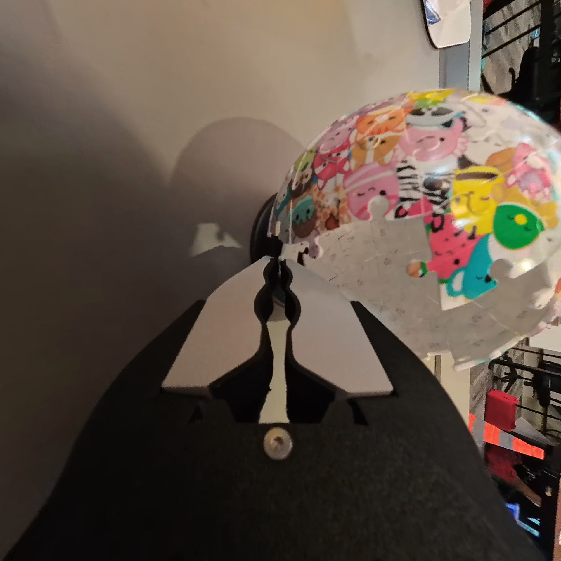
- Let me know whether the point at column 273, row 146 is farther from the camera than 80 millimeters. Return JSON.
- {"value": true}
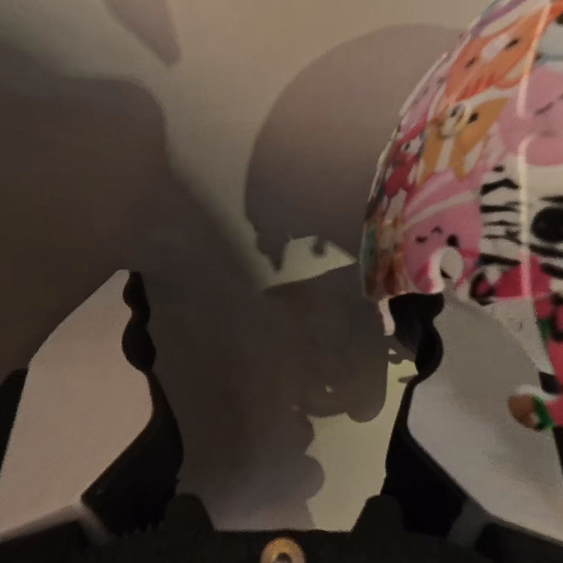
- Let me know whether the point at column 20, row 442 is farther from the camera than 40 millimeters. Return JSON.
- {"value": true}
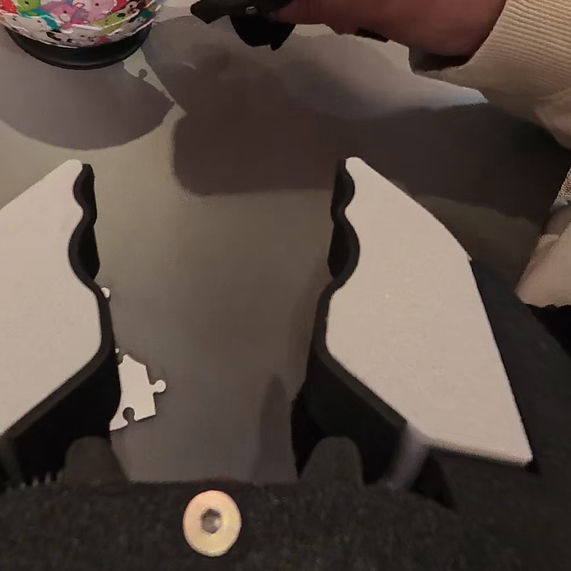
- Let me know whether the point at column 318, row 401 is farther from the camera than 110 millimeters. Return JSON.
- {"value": false}
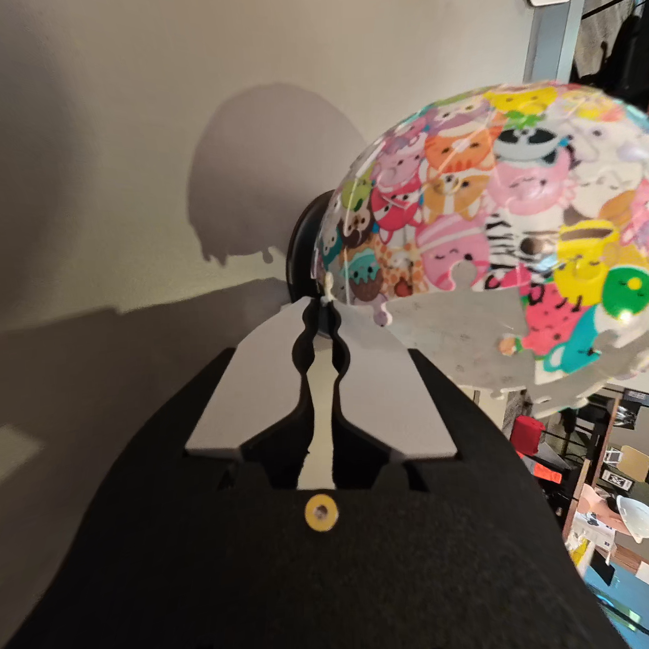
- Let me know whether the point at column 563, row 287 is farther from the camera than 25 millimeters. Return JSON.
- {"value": true}
